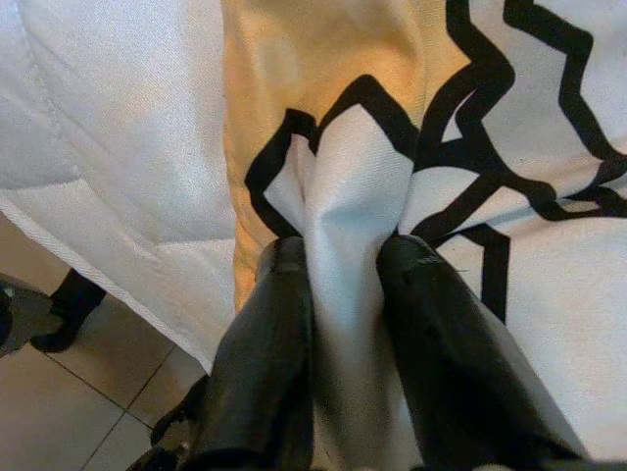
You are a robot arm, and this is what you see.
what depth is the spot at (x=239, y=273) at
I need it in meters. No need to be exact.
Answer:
0.13 meters
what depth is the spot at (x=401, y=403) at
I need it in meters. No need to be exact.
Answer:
0.08 meters
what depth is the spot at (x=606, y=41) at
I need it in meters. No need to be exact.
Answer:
0.08 meters
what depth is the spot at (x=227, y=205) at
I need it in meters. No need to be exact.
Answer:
0.12 meters
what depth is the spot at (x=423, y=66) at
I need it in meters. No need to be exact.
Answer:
0.08 meters
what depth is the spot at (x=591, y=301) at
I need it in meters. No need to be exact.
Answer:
0.09 meters
